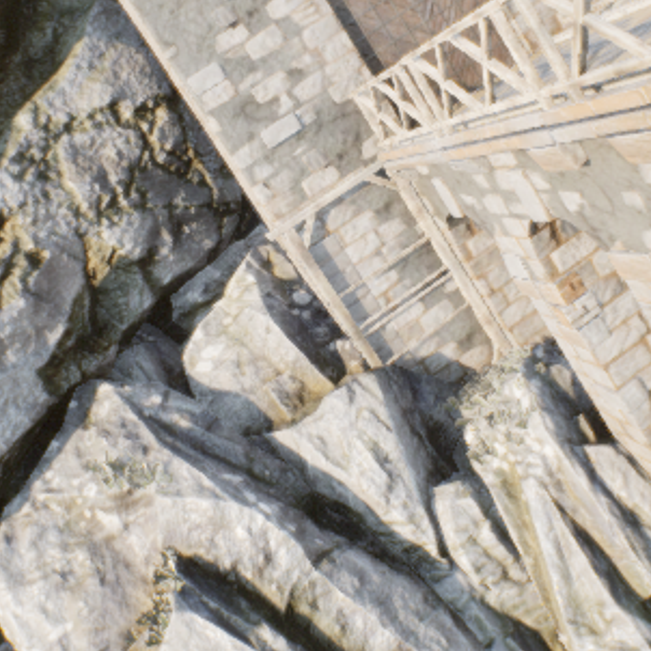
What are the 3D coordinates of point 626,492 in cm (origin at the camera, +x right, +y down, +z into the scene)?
(467, 249, 1122)

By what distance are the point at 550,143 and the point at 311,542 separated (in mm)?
7288

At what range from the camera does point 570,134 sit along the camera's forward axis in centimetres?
624

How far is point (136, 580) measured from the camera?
1164 centimetres

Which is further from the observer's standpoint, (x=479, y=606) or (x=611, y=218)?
(x=479, y=606)

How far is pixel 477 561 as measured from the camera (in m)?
11.7

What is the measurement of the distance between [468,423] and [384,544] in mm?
2527

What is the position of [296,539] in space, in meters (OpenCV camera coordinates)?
(-0.44, 3.18, 11.16)

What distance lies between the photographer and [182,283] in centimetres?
1392

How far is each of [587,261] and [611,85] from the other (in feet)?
13.9

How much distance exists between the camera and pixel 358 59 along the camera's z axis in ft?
39.7

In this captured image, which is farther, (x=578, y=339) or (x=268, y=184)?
(x=268, y=184)

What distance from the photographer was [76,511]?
1194 cm

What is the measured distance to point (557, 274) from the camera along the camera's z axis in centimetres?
970

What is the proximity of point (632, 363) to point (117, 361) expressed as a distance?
29.4 feet

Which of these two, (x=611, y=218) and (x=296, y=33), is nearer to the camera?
(x=611, y=218)

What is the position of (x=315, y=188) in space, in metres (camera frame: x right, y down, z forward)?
(-0.17, -2.56, 12.37)

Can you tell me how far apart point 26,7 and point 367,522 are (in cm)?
1169

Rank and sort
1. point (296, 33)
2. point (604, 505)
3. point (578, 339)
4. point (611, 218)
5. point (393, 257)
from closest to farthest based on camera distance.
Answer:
point (611, 218) → point (578, 339) → point (604, 505) → point (296, 33) → point (393, 257)

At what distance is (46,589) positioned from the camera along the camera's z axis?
1159 centimetres

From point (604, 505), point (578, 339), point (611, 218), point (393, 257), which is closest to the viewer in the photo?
point (611, 218)

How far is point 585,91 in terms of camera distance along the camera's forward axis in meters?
6.27

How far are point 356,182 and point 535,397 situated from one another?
4794mm
